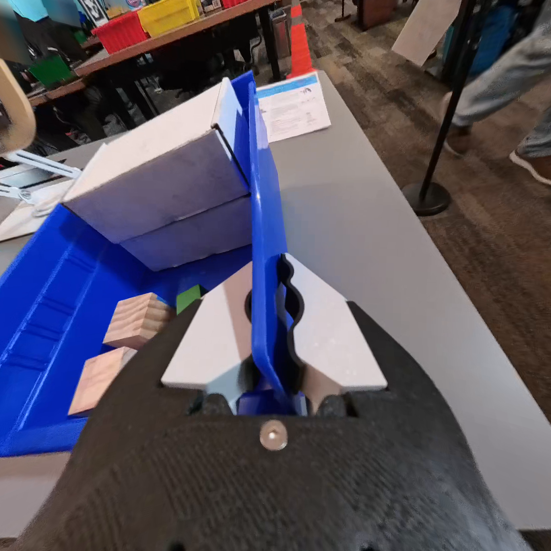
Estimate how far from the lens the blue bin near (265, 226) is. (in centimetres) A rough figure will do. ~12cm.
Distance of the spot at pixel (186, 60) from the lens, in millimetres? ~1446mm.
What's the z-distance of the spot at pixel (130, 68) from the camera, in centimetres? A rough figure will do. ~142cm.
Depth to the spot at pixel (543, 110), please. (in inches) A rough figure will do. ~53in.
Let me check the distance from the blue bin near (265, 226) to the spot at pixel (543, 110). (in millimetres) ~2215mm.
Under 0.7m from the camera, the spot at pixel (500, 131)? No.
